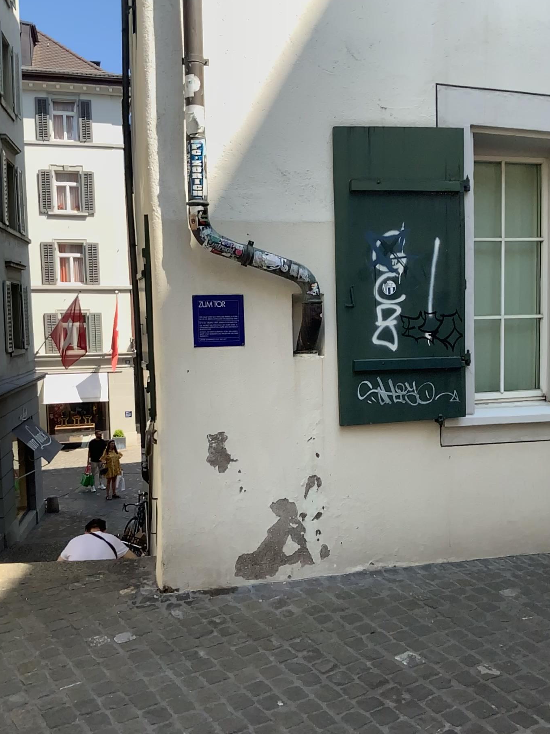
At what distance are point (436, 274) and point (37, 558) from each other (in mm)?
3218

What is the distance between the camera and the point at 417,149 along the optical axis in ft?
12.0

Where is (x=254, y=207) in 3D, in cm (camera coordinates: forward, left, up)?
(352, 11, 86)

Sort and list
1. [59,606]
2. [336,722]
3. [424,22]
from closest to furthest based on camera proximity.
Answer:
1. [336,722]
2. [59,606]
3. [424,22]

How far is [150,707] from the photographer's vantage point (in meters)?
2.44

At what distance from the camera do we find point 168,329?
3.44 meters

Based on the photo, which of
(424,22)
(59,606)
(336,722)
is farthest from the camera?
(424,22)

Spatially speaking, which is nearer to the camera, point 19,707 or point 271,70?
point 19,707

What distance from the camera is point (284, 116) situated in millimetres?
3535

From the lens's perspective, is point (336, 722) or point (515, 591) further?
point (515, 591)

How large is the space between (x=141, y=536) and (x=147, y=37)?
321cm

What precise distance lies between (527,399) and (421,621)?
1819 mm

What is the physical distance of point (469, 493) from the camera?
13.0 ft

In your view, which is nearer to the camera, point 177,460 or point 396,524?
point 177,460

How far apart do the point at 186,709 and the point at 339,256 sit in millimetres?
2353

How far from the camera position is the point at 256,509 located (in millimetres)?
3595

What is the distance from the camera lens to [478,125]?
12.6ft

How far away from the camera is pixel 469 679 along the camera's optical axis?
2.67 meters

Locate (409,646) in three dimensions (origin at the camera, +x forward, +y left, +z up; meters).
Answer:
(2.94, -0.61, -1.27)

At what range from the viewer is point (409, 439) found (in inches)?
151

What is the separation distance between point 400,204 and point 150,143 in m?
1.41

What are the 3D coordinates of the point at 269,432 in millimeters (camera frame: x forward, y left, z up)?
(3603, 33, -366)

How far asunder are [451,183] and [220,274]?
1.43m
